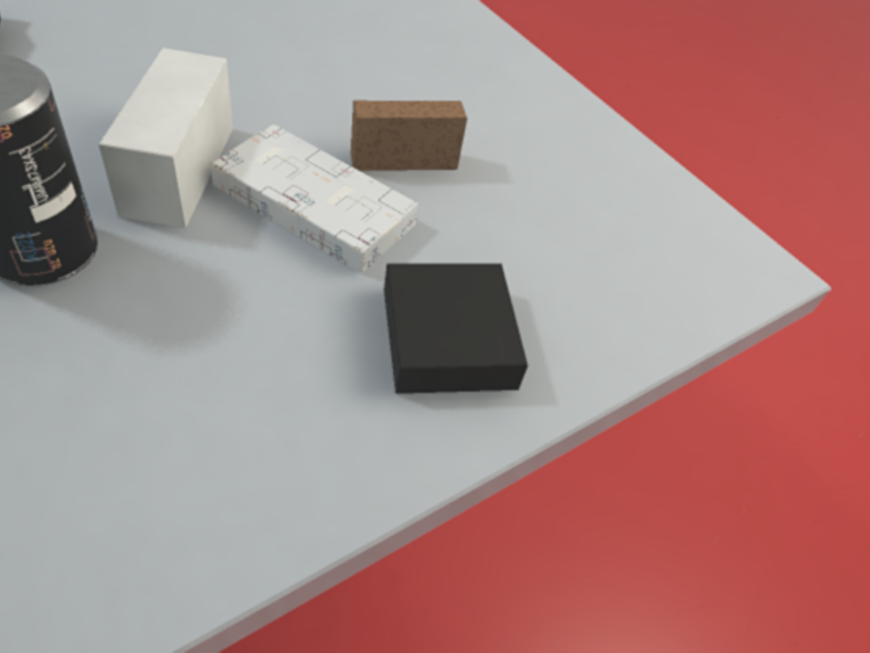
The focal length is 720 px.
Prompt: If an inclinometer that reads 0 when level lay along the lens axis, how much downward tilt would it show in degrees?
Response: about 50 deg

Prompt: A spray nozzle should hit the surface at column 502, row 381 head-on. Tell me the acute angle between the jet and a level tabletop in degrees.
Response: about 0 deg

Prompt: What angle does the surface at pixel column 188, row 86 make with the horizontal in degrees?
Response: about 0 deg

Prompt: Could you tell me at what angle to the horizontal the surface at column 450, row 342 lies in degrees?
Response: about 0 deg

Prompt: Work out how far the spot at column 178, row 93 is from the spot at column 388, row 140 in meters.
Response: about 0.15 m

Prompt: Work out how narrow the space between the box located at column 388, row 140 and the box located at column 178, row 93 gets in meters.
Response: about 0.09 m

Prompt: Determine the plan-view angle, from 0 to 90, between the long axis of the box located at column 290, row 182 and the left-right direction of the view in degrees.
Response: about 34 deg

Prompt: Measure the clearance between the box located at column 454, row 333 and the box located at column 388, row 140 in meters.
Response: about 0.12 m

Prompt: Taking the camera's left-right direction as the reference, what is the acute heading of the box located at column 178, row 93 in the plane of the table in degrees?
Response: about 84 deg

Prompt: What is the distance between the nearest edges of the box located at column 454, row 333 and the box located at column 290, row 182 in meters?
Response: about 0.02 m

